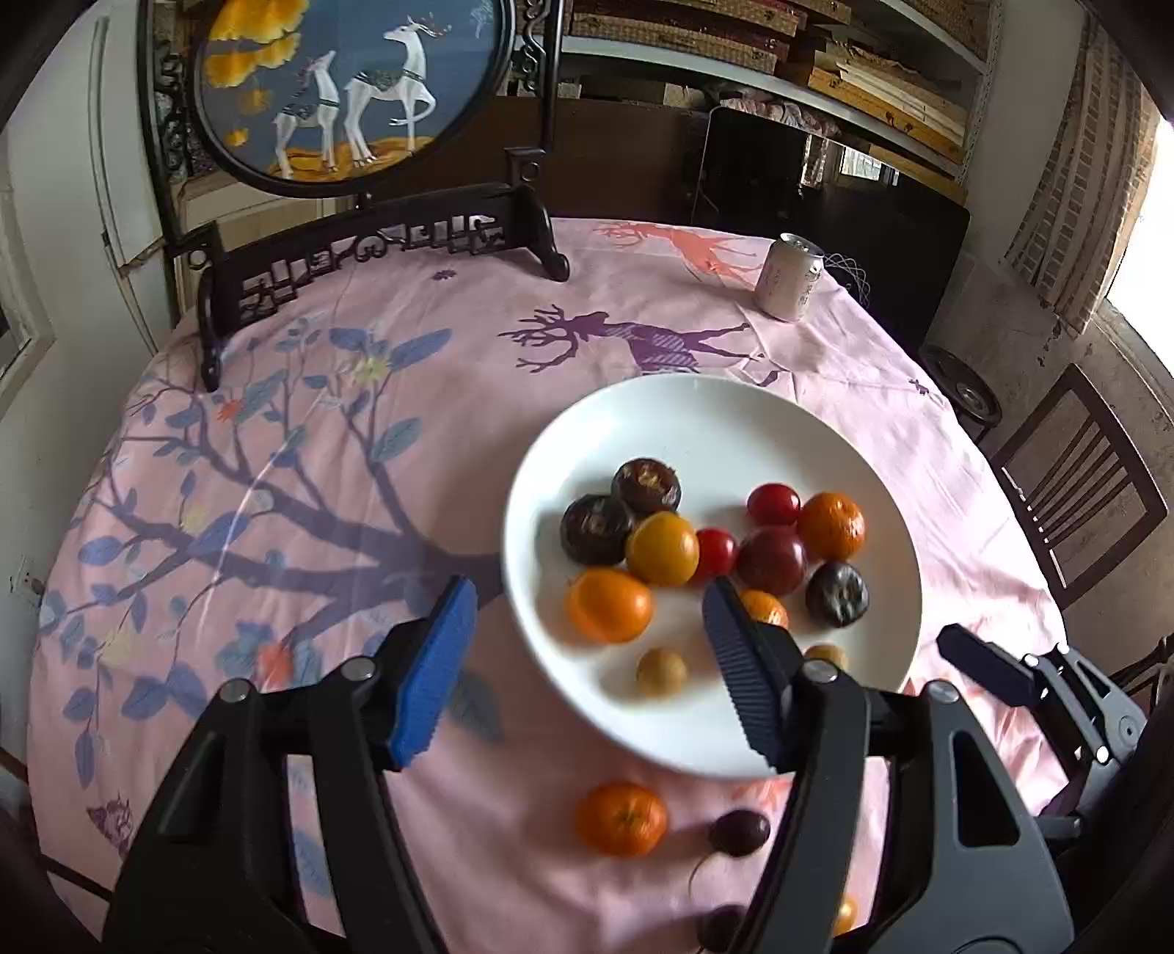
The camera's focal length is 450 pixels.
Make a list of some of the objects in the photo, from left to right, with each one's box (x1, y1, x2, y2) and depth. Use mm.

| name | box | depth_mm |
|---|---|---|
| white plate | [503, 374, 922, 779] | 304 |
| red cherry tomato | [690, 528, 737, 583] | 221 |
| red cherry tomato | [747, 484, 801, 526] | 251 |
| silver can | [755, 233, 825, 321] | 407 |

